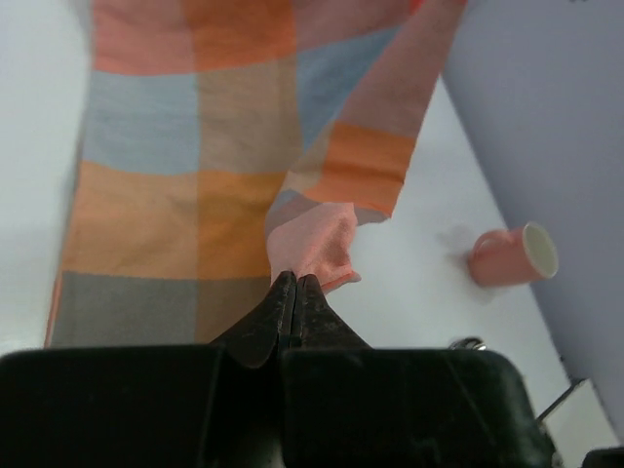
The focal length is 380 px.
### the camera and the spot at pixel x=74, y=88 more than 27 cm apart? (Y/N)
Y

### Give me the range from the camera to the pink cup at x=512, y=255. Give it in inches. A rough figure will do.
Approx. 21 in

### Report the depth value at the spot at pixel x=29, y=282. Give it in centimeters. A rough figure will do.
Approx. 28 cm

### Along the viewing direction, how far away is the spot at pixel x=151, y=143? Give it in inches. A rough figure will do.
Approx. 14 in

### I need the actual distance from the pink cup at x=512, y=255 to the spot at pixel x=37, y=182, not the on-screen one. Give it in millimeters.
Approx. 551 mm

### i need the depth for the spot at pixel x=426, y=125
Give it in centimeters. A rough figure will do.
Approx. 68 cm

